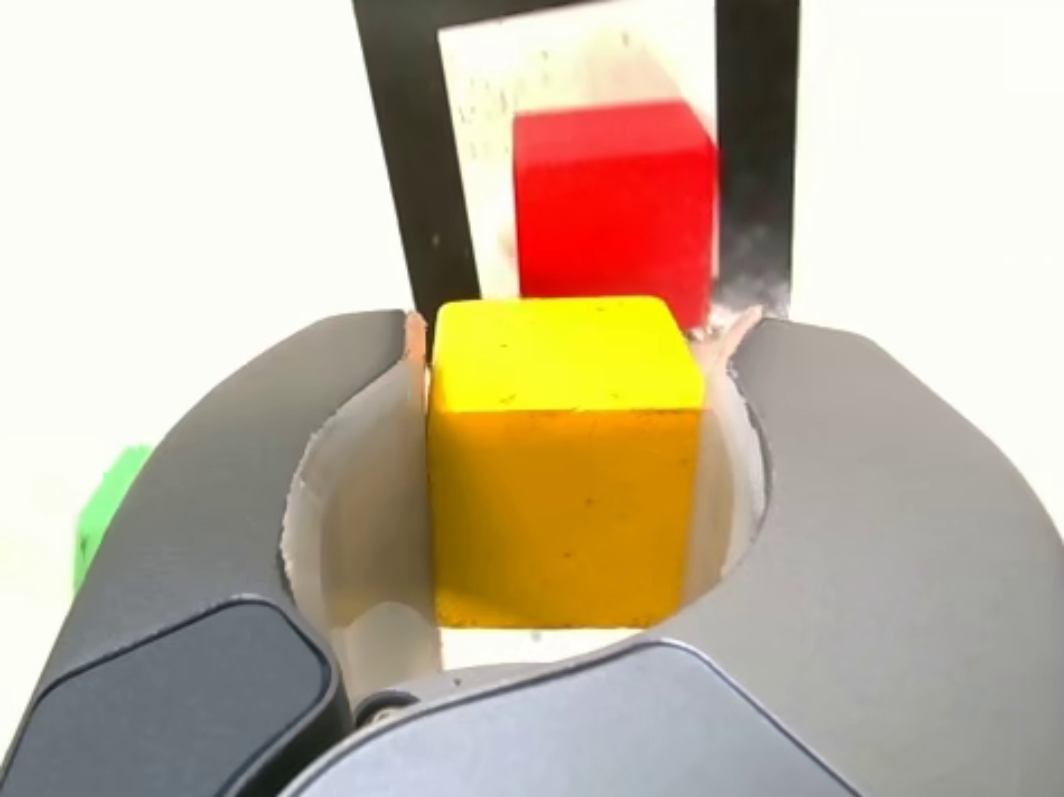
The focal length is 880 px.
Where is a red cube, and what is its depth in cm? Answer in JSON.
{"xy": [617, 207], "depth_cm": 17.6}
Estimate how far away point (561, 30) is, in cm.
19.6
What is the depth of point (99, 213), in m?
0.230
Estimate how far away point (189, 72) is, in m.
0.209
